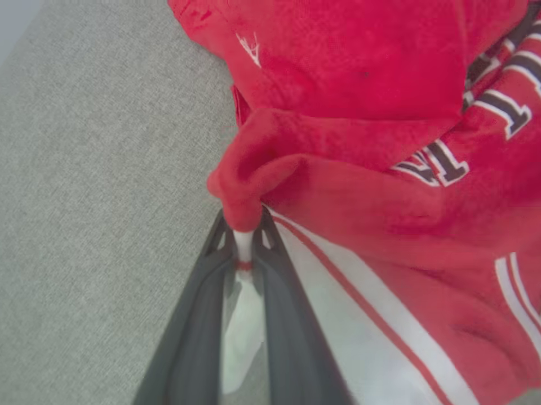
Estimate the camera's range to the spot at (x=499, y=233). I need it in mm.
Approximately 126 millimetres.
Judge whether the spot at (x=175, y=163) lies more than 300 millimetres away from the camera. (Y/N)
N.
How far away from the viewer does the spot at (x=496, y=171) sit? I need it in mm.
Approximately 127 millimetres.
Need depth of the spot at (x=386, y=125) from the camera. I need it in mm.
Approximately 122 millimetres.
I'd like the distance from the camera to the spot at (x=400, y=287). I need it in mm.
Approximately 121 millimetres.
